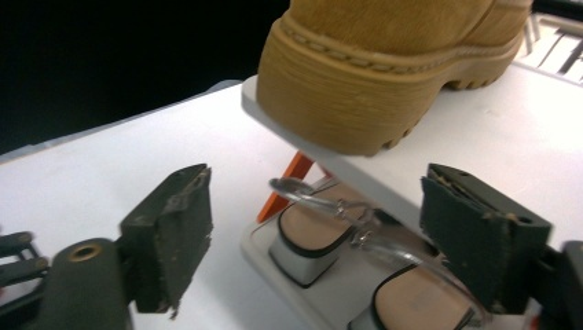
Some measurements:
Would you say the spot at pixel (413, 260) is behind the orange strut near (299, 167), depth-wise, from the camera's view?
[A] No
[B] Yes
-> A
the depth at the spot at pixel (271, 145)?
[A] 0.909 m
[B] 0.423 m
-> B
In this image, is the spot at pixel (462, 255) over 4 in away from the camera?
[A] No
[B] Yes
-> A
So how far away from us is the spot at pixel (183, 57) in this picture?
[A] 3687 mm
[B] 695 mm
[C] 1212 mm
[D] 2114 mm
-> C
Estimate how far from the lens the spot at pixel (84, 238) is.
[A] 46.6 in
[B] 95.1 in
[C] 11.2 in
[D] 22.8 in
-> C
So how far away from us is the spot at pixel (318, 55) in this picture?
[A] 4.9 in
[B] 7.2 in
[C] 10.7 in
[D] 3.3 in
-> A
